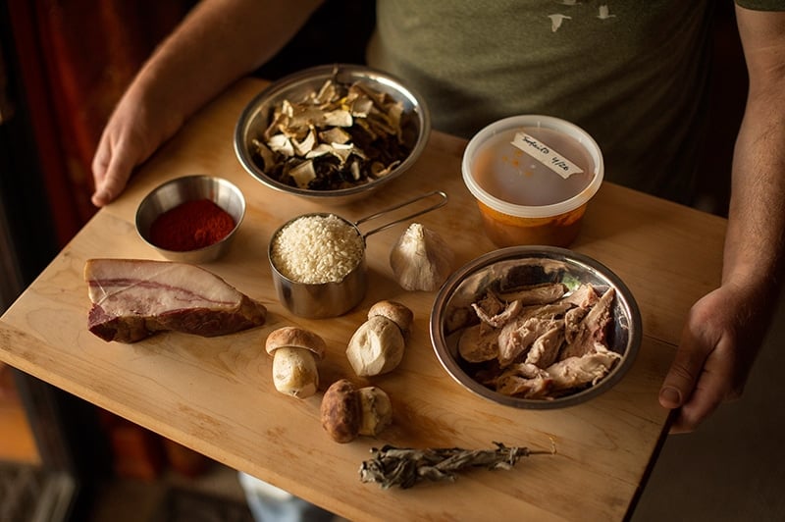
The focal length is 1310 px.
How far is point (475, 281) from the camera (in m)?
1.050
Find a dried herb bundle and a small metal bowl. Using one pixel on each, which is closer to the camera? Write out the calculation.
Dried herb bundle: pixel (433, 464), depth: about 96.2 cm
Small metal bowl: pixel (520, 276), depth: about 106.1 cm
Compare the depths: 96.2 < 106.1
Closer: dried herb bundle
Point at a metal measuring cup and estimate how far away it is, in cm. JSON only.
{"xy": [351, 281], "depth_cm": 104.7}
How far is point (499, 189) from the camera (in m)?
1.106
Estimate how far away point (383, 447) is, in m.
0.976
